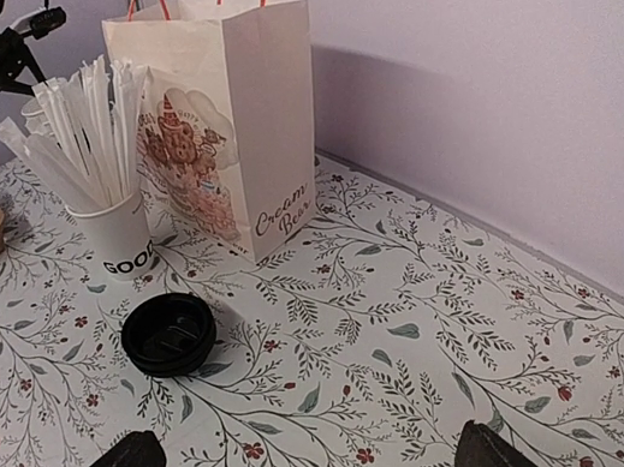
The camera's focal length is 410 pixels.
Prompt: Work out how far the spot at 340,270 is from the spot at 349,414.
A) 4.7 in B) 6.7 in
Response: B

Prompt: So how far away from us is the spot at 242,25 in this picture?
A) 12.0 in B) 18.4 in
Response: A

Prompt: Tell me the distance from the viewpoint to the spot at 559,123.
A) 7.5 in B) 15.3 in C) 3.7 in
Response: B

